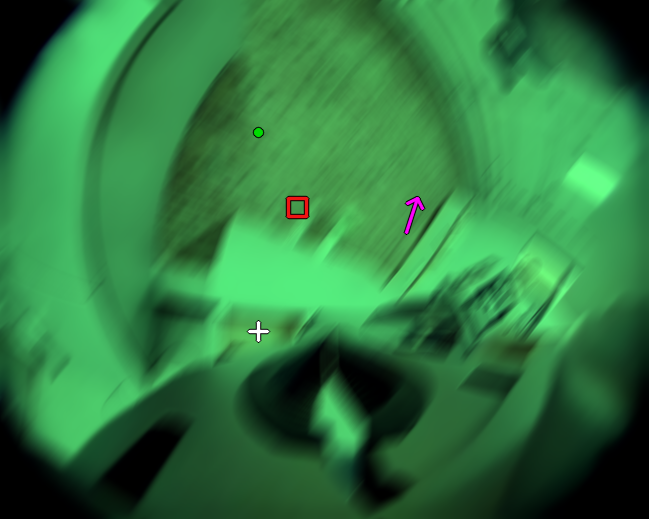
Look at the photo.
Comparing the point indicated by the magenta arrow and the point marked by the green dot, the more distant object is the point indicated by the magenta arrow.
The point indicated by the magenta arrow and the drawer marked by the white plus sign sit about 163 centimetres from each other.
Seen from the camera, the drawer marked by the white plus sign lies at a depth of 53 centimetres.
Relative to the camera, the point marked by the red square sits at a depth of 87 centimetres.
